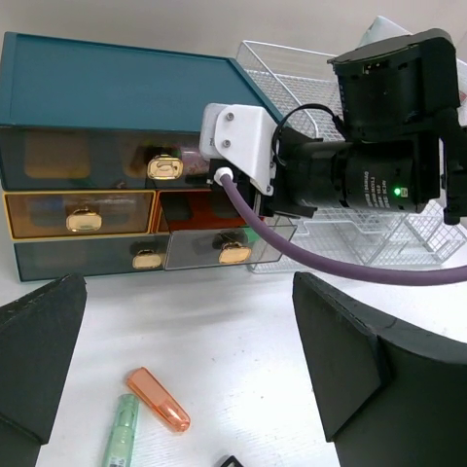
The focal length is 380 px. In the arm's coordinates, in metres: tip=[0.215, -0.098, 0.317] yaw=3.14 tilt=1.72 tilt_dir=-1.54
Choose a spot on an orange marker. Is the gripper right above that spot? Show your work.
Orange marker: at (159, 399)
Going straight down, the gripper lands: below the image
Gap right in the image: about 0.020 m
Gap up in the image: about 0.088 m
Image right, in the arm's axes = (cos(yaw), sin(yaw)) = (cos(3.14), sin(3.14)) = (-1.000, 0.002)
Image up, in the arm's axes = (-sin(yaw), cos(yaw)) = (-0.002, -1.000)
Move = gap right * image right + gap up * image up = 0.020 * (-1.000, 0.002) + 0.088 * (-0.002, -1.000) = (-0.020, -0.088) m
Target = tip + move = (0.215, -0.098) + (-0.020, -0.088) = (0.195, -0.186) m
Length of the move = sqrt((-0.020)^2 + (-0.088)^2) = 0.090 m
Lined up (within 0.02 m)? 0.090 >= 0.02, so no
